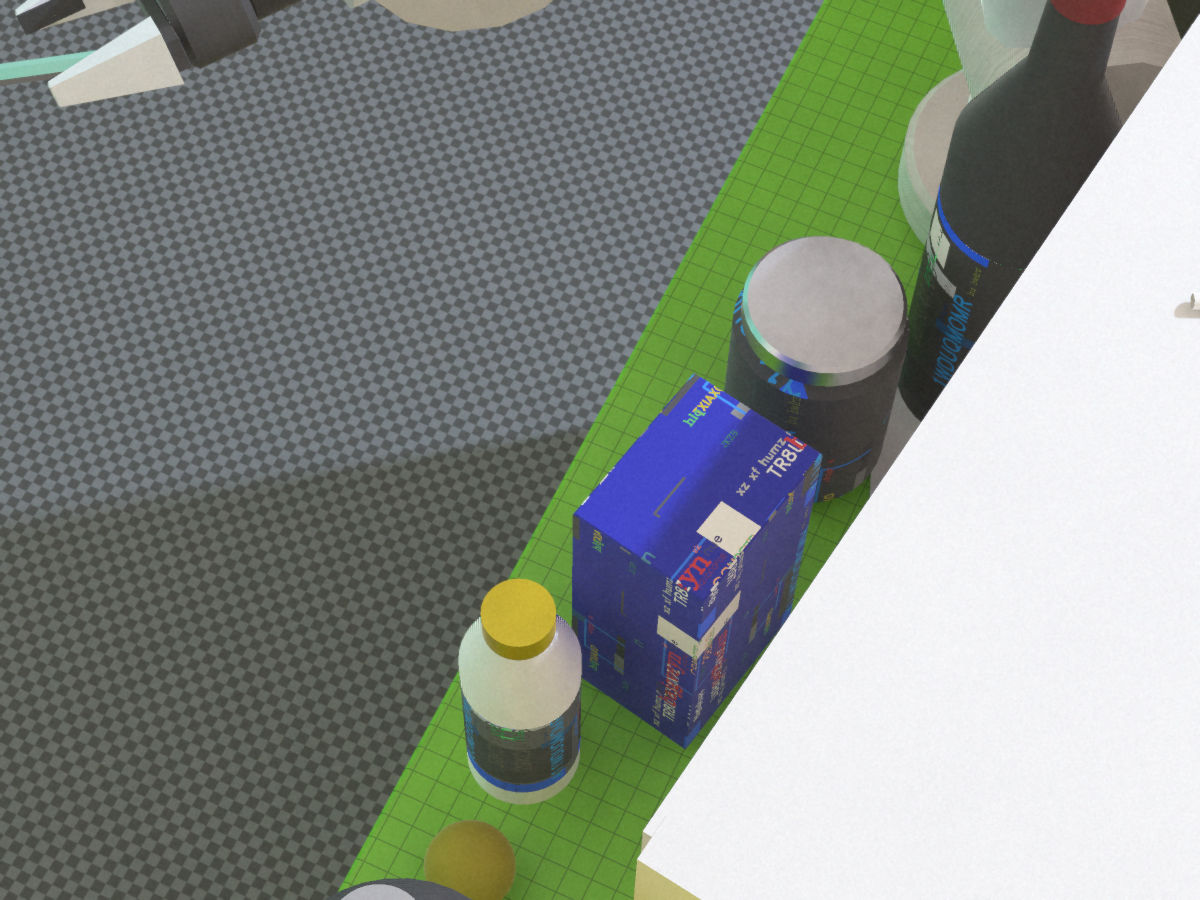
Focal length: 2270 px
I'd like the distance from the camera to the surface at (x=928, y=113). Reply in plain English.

It's 46.0 inches away.

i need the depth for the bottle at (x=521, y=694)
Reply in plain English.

The camera is 36.3 inches from the bottle at (x=521, y=694).

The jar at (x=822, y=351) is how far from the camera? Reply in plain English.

Close to 39.0 inches.

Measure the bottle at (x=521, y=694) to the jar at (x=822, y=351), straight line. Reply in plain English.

Straight line: 8.0 inches.

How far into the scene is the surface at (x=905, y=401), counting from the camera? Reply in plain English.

That's 44.1 inches.

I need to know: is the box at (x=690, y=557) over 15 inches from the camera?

Yes

